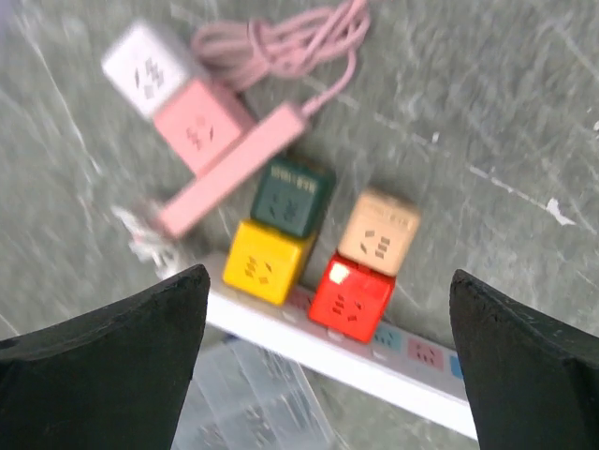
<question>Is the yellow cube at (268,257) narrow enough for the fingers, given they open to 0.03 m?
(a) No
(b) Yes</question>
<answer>(a)</answer>
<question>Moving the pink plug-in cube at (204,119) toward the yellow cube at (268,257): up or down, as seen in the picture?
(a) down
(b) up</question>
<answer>(a)</answer>
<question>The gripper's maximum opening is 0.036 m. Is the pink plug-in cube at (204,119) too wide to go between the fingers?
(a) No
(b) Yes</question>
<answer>(b)</answer>
